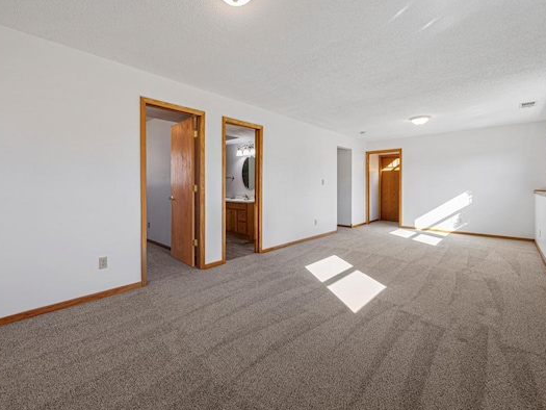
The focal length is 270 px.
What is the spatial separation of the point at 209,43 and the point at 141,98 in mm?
1029

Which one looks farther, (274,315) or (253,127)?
(253,127)

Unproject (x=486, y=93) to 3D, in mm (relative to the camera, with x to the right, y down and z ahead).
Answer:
(2823, -1496, 3782)

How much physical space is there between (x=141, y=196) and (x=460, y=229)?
670 cm

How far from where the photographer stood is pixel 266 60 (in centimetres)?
268

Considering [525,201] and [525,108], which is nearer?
[525,108]

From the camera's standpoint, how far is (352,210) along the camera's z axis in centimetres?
715

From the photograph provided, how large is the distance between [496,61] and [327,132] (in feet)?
11.0

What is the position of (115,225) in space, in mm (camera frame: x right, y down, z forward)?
(-1647, 210, 2673)

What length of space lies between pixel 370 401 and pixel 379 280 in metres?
1.94

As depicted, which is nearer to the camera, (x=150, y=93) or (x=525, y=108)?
(x=150, y=93)

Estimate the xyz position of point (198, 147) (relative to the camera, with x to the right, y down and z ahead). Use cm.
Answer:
(-101, -77, 347)

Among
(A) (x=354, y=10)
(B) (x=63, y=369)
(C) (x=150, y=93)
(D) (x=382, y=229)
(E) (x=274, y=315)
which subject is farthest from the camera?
(D) (x=382, y=229)

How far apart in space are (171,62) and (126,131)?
0.85m

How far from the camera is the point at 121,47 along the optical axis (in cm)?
234

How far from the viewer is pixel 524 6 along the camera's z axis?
1990mm

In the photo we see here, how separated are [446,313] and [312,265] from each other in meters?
1.65

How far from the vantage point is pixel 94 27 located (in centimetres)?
204

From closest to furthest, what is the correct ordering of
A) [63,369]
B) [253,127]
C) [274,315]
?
1. [63,369]
2. [274,315]
3. [253,127]

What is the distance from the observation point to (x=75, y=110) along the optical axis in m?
2.35

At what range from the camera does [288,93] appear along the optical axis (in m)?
3.61

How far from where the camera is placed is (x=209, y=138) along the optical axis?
3542 mm

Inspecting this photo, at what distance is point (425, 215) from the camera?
268 inches
